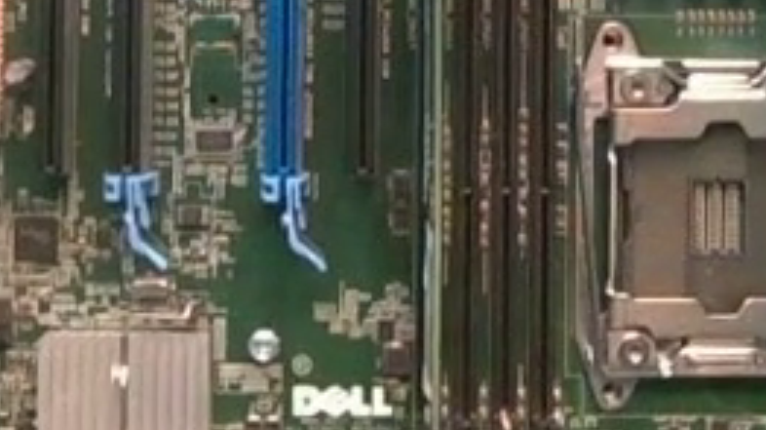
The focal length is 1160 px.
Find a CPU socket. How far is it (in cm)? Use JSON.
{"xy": [717, 273], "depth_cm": 30.8}
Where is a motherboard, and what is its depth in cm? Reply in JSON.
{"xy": [510, 83], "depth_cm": 30.9}
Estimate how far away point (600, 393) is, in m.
0.308
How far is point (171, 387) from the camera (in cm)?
30.1
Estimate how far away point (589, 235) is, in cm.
30.6
